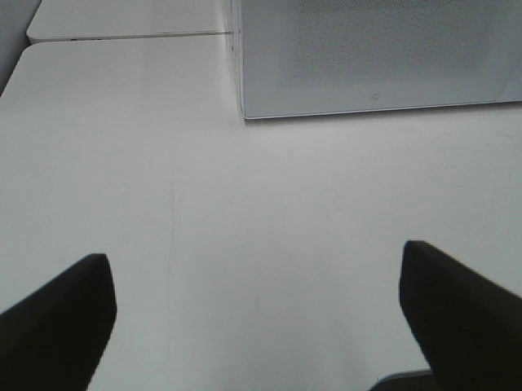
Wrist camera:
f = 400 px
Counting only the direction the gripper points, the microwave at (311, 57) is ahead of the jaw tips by 40.1 cm.
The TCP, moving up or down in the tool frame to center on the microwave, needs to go 3.6 cm up.
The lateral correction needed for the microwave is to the right.
